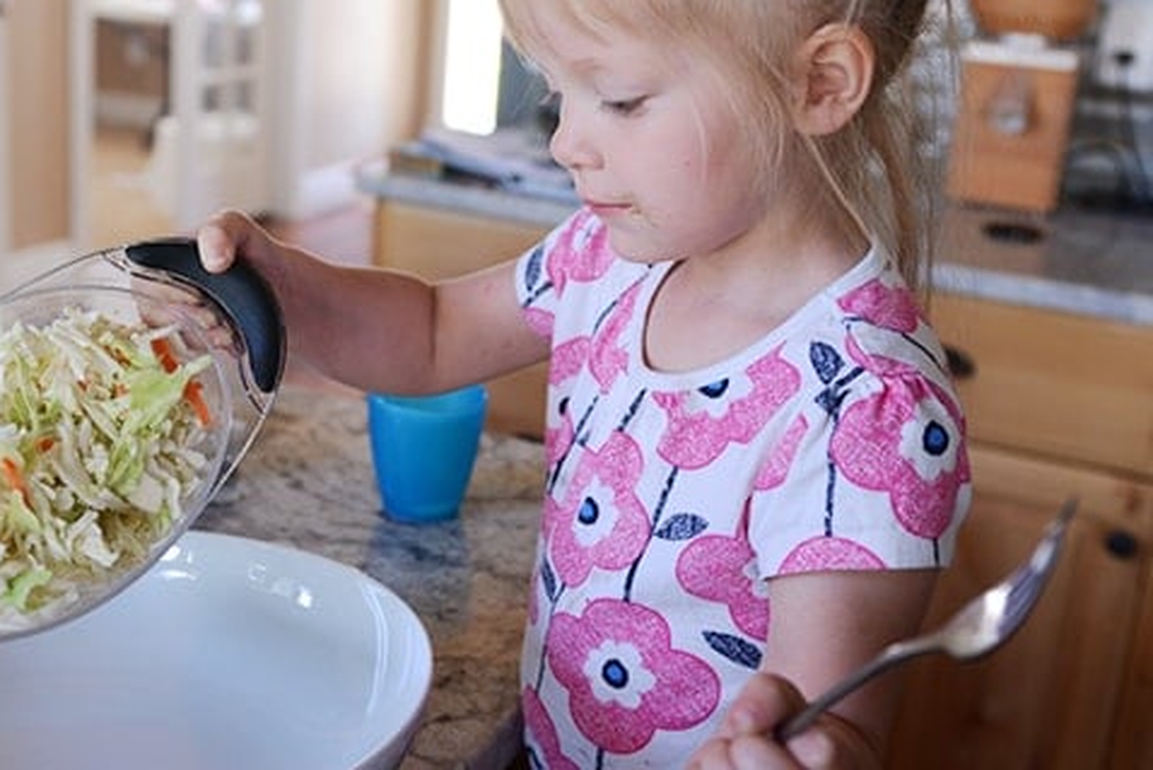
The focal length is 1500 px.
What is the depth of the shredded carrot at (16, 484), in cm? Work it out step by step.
Edge pixels: (9, 456), (22, 504)
Physical span ≈ 2.3 cm
Span in pixels = sqrt((22 - 9)^2 + (504 - 456)^2) = 50 px
Distance from the camera = focal length * physical span / span in pixels = 1500 * 2.3 / 50 = 69.0 cm
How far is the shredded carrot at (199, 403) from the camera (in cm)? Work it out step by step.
Edge pixels: (191, 380), (205, 426)
Physical span ≈ 2.5 cm
Span in pixels = sqrt((205 - 191)^2 + (426 - 380)^2) = 48 px
Distance from the camera = focal length * physical span / span in pixels = 1500 * 2.5 / 48 = 78.1 cm
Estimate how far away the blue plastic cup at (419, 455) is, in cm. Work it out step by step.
Edge pixels: (426, 397), (426, 525)
Physical span ≈ 8.8 cm
Span in pixels = 525 - 397 = 128 px
Distance from the camera = focal length * physical span / span in pixels = 1500 * 8.8 / 128 = 103.1 cm
